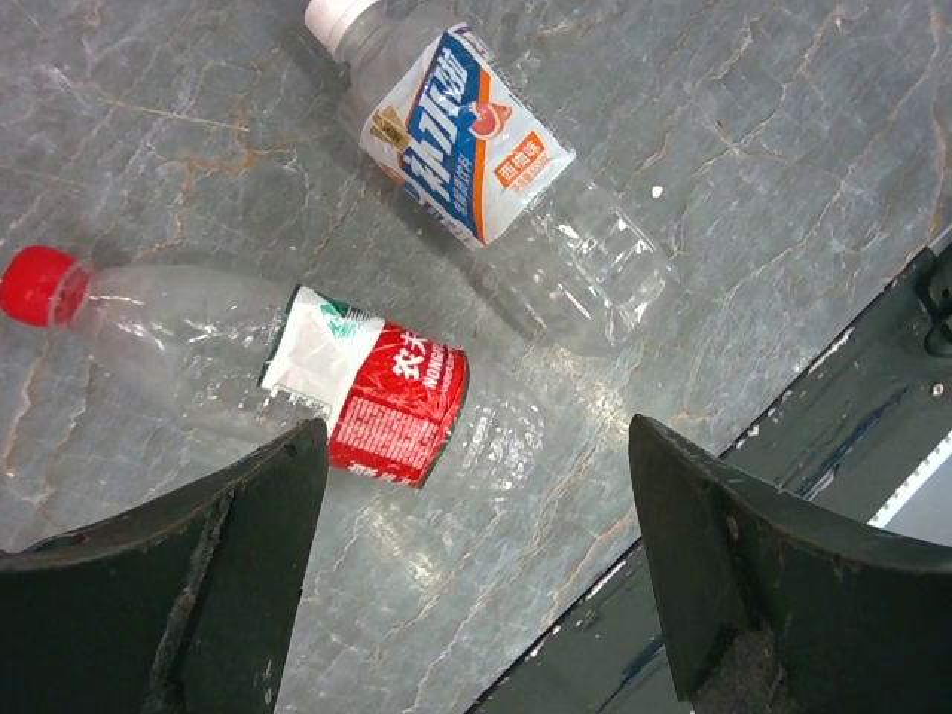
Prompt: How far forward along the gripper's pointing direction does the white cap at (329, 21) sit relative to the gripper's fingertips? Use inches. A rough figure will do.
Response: Approximately 7 inches.

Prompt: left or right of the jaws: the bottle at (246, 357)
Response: It's left for the bottle at (246, 357).

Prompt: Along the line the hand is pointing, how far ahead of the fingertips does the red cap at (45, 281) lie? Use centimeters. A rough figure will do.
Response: Estimated 8 centimeters.

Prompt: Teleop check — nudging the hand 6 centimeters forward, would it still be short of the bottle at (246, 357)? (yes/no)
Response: yes

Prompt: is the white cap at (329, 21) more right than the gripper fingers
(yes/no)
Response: no

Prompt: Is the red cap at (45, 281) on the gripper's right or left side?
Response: left

